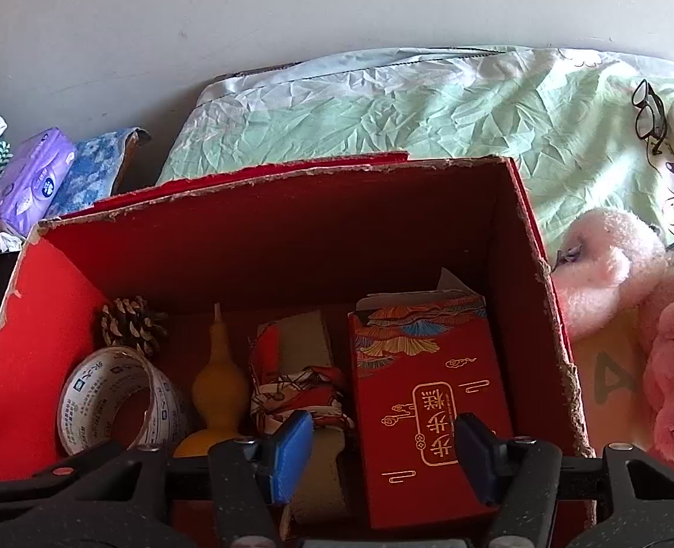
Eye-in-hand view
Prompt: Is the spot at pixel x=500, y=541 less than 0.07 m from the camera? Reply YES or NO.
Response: YES

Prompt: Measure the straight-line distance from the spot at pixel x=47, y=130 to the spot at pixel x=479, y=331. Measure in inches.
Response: I get 23.7 in.

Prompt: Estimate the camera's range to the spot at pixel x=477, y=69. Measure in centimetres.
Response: Close to 48.0 cm.

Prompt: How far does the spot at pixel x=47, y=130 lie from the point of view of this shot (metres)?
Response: That's 0.496 m.

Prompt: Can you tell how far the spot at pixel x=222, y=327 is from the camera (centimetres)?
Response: It's 29.2 cm away.

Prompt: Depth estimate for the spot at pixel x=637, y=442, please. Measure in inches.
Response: The camera is 8.9 in from the spot at pixel x=637, y=442.

